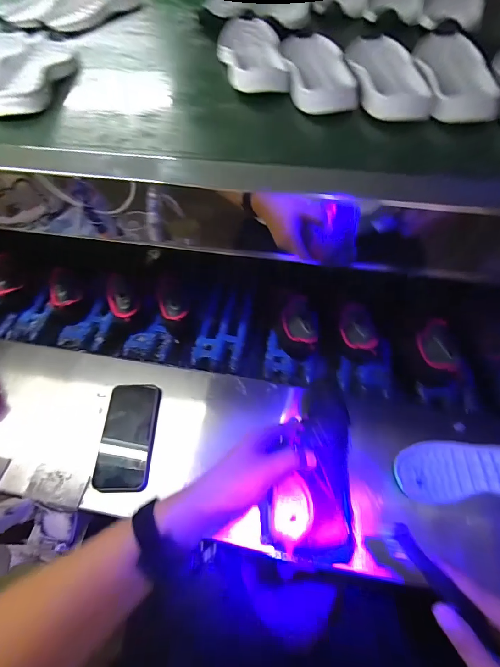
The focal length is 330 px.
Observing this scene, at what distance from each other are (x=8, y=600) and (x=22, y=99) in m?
0.53

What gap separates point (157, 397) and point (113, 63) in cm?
52.3

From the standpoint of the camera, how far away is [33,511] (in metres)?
0.49

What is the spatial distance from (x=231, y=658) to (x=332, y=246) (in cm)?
70.0

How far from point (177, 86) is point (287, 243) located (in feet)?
0.91

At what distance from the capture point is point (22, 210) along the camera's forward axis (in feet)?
2.97

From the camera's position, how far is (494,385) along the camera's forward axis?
589mm

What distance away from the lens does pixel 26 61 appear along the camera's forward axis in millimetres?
477

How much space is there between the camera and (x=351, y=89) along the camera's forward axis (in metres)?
0.39

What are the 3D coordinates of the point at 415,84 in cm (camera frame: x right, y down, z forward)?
(18.9, -28.4, 37.7)

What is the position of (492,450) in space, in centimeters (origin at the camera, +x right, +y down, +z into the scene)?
(36.2, 17.4, 49.2)

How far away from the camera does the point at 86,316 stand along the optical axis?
71.8 centimetres

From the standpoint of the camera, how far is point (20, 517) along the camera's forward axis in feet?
1.49

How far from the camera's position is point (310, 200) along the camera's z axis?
55.5cm

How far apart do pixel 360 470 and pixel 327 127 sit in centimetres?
53.7

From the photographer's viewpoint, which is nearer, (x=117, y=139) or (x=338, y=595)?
(x=117, y=139)

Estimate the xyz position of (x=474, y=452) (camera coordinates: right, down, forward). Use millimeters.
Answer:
(336, 177, 494)

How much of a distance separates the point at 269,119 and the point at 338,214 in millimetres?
210

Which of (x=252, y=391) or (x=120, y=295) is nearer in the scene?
(x=252, y=391)

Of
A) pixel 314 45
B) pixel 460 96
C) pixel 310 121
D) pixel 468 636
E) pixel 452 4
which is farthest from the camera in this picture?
pixel 452 4

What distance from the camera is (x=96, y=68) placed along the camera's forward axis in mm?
489

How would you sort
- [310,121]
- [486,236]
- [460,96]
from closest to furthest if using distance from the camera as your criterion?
[460,96] → [310,121] → [486,236]

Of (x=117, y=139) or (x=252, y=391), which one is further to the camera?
(x=252, y=391)
